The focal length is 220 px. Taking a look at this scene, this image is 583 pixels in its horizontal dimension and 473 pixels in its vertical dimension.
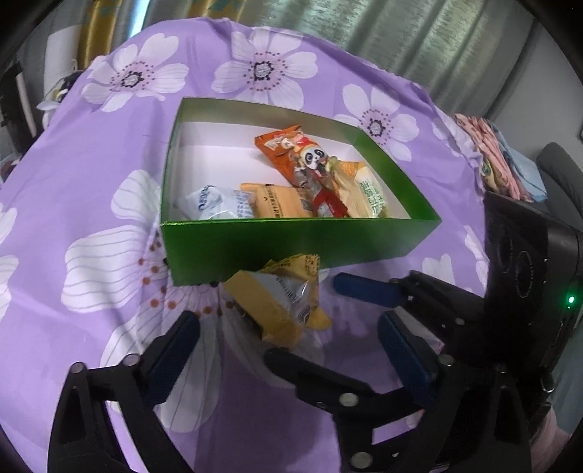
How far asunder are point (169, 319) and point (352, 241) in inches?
5.88

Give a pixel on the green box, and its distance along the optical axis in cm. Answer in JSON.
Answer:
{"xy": [291, 244], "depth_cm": 14.9}

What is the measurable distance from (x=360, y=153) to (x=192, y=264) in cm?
30.1

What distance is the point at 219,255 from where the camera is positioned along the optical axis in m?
0.133

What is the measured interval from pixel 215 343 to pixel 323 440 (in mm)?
102

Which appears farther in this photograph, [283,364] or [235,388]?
[235,388]

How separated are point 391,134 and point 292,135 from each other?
0.375 m

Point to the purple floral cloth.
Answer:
[91,189]

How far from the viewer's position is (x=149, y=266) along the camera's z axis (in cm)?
14.3

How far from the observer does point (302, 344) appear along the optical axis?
0.511 feet

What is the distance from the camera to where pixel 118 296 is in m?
0.124

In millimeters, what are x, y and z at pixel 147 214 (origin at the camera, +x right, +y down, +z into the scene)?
(-124, -30, 166)

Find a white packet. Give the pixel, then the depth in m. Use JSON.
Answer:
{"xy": [213, 204], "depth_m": 0.145}

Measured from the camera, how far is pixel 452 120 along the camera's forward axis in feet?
1.466

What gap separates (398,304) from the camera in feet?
0.481

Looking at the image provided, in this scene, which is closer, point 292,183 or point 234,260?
point 234,260

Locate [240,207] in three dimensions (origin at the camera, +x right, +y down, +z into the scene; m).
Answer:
(-0.033, -0.028, 0.148)

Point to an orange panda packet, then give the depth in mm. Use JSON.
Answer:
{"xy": [291, 153], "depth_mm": 242}

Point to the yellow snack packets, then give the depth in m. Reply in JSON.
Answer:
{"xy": [280, 302], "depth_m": 0.121}

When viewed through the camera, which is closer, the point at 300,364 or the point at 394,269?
the point at 300,364

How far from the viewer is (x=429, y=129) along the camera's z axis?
0.462 meters

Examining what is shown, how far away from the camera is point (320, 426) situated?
0.118m
